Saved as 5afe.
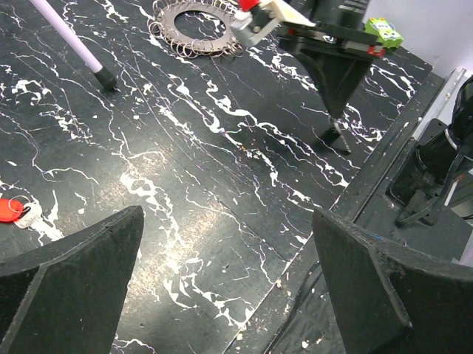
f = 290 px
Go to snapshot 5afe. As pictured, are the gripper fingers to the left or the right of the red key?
right
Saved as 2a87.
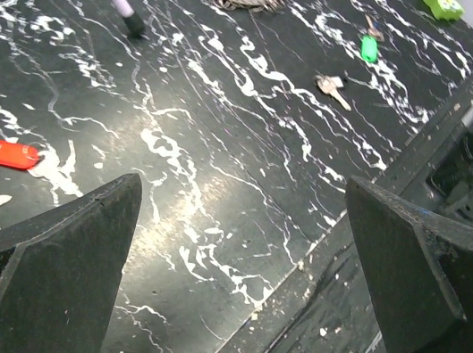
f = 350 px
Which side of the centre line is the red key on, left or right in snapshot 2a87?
left
